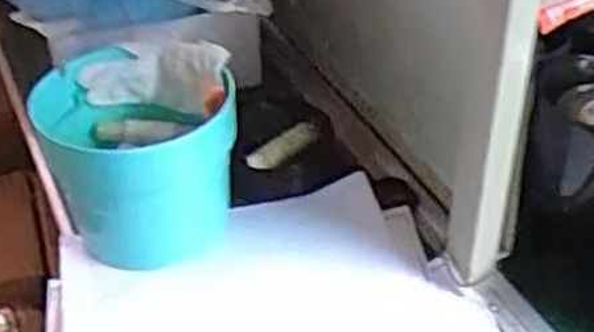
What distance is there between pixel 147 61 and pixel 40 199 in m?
0.426

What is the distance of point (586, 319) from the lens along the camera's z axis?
80.7 centimetres

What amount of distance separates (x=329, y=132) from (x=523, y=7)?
0.920 feet

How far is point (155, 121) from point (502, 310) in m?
0.405

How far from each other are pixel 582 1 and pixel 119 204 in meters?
0.465

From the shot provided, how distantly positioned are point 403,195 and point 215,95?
24.3 centimetres

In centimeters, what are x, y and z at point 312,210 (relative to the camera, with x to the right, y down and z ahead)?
(1.7, 5.0, 94.7)

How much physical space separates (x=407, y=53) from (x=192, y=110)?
32.1 centimetres

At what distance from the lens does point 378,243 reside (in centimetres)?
90.0

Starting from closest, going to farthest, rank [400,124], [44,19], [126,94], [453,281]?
[453,281]
[126,94]
[44,19]
[400,124]

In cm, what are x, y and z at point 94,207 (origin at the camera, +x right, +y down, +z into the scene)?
(-19.6, 4.0, 83.0)

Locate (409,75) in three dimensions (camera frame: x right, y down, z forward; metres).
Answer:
(0.149, -0.119, 1.109)

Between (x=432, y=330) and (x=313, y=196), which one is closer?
(x=432, y=330)

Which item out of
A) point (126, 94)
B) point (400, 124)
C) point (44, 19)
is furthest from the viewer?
point (400, 124)

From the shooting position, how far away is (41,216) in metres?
1.233

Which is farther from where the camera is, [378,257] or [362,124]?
[362,124]

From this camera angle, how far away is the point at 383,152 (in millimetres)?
1014

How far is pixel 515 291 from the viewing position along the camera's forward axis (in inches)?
31.17

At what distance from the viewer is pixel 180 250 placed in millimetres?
891

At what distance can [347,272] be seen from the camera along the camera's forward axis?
89.6cm

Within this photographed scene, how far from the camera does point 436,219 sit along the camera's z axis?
0.909m

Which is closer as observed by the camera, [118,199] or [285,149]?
[118,199]

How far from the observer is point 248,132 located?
0.942 metres
